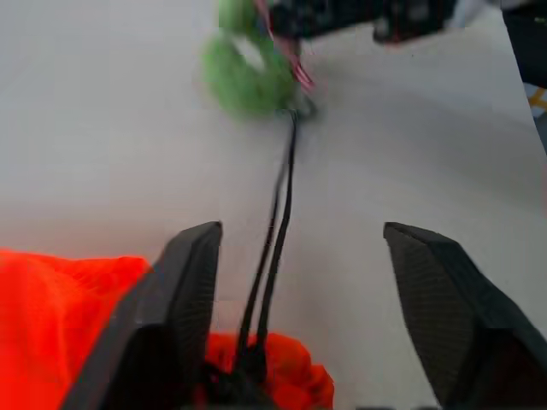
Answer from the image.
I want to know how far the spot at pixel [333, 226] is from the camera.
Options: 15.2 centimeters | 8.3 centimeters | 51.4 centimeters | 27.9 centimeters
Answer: 15.2 centimeters
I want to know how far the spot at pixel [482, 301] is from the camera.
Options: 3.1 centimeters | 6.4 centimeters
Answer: 6.4 centimeters
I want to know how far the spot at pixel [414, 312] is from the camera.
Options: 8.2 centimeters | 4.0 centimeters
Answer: 8.2 centimeters
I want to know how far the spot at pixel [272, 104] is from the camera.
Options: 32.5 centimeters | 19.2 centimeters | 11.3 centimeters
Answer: 19.2 centimeters
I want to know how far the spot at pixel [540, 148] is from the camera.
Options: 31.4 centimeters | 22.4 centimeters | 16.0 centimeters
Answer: 22.4 centimeters
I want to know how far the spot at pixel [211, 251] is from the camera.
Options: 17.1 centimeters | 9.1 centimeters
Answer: 9.1 centimeters
